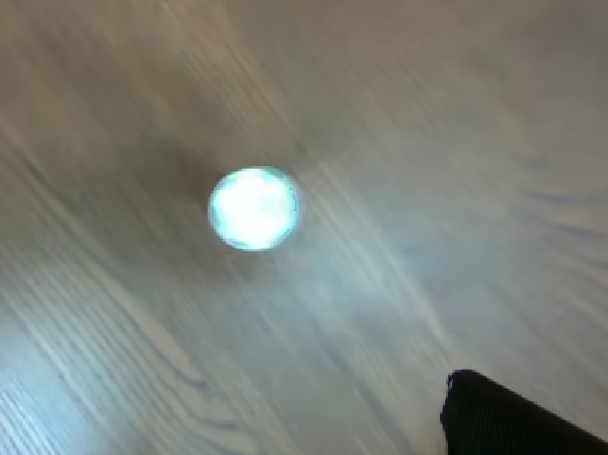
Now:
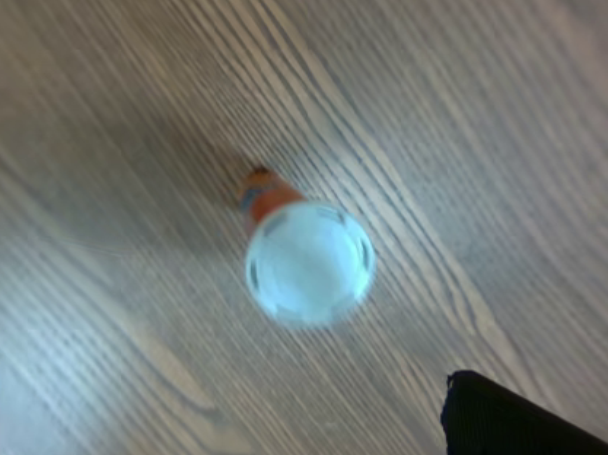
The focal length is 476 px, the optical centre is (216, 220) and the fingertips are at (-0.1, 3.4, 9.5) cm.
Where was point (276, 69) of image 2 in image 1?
[255, 104]
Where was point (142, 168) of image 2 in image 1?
[146, 181]
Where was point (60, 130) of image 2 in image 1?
[85, 151]
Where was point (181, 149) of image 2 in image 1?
[182, 168]
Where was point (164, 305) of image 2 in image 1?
[160, 289]
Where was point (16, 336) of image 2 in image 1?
[41, 313]
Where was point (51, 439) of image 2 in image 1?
[65, 406]
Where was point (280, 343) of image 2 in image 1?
[254, 321]
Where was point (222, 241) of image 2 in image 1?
[208, 240]
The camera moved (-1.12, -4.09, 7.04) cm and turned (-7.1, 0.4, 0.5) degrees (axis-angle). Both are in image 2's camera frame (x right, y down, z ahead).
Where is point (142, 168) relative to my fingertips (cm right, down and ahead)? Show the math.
In image 1: (146, 181)
Lens distortion: small
Corrected for the turn = (146, 181) rotated by (7.1, -0.4, -0.5) degrees = (141, 121)
Shift in y = 121 - 168 = -47 px
Pixels from centre = 121 - 220 = -99 px
Depth = (focal length * move down - pixels from centre * move ahead) / shift = (476 * (-4.09) - (-99) * 7.04) / (-47) = (-1946.84 - (-696.96)) / (-47) = -1249.88 / (-47) = 26.6 cm
Right of the camera = (x - centre x) * depth / focal length = (142 - 216) * 26.6 / 476 = -4.1 cm
Down from the camera = (y - centre y) * depth / focal length = (168 - 220) * 26.6 / 476 = -2.9 cm
From the fingertips = (right, down, depth) - fingertips = (-4.1, -2.9, 26.6) - (-0.1, 3.4, 9.5) = (-4.0, -6.3, 17.1) cm
Would closing now pinch that exact spot? no
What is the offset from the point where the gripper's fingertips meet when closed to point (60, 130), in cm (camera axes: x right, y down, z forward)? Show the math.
In image 1: (85, 151)
Lens distortion: small
Corrected for the turn = (85, 151) rotated by (7.1, -0.4, -0.5) degrees = (77, 90)
Shift in y = 90 - 130 = -40 px
Pixels from centre = 90 - 220 = -130 px
Depth = (focal length * move down - pixels from centre * move ahead) / shift = (476 * (-4.09) - (-130) * 7.04) / (-40) = (-1946.84 - (-915.2)) / (-40) = -1031.64 / (-40) = 25.8 cm
Right of the camera = (x - centre x) * depth / focal length = (60 - 216) * 25.8 / 476 = -8.5 cm
Down from the camera = (y - centre y) * depth / focal length = (130 - 220) * 25.8 / 476 = -4.9 cm
From the fingertips = (right, down, depth) - fingertips = (-8.5, -4.9, 25.8) - (-0.1, 3.4, 9.5) = (-8.4, -8.3, 16.3) cm
Would closing now pinch that exact spot? no
